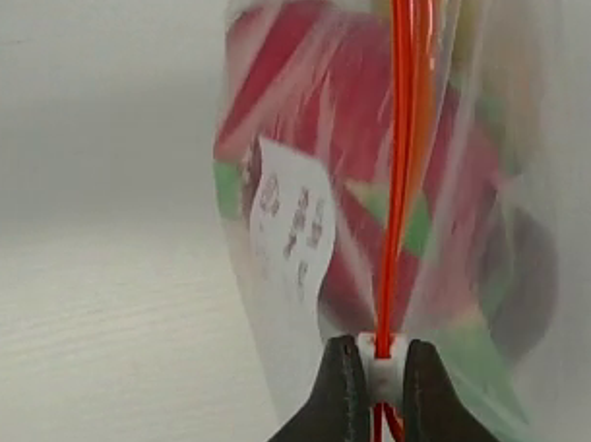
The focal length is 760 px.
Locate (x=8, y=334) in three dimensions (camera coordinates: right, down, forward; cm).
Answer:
(-14.2, 5.7, 39.8)

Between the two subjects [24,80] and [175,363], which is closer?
[175,363]

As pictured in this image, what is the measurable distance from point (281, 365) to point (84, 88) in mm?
194

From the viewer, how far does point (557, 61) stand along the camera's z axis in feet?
1.449

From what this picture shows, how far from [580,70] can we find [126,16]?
0.879ft

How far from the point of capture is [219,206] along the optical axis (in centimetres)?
40.9

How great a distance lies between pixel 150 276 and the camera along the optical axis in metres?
0.405

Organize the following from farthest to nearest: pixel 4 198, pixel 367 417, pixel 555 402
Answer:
1. pixel 4 198
2. pixel 555 402
3. pixel 367 417

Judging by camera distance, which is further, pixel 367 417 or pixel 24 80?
pixel 24 80

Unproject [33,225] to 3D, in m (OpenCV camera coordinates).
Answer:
(-0.135, 0.003, 0.418)

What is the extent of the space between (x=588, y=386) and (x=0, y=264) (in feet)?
1.015

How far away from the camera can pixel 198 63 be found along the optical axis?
44.9 centimetres

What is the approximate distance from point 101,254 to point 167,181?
0.052m

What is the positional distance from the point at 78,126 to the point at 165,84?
0.053m

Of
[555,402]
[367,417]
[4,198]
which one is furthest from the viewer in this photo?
[4,198]

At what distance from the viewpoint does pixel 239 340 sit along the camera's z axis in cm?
39.1

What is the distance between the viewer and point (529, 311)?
0.388 meters

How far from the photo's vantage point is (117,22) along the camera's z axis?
461 mm

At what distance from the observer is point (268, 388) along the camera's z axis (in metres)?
0.381

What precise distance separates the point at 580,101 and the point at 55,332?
1.033ft

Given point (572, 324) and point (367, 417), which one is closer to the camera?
point (367, 417)

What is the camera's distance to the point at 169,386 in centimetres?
38.4

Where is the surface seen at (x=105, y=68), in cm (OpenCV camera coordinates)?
(-10.5, -8.5, 45.0)
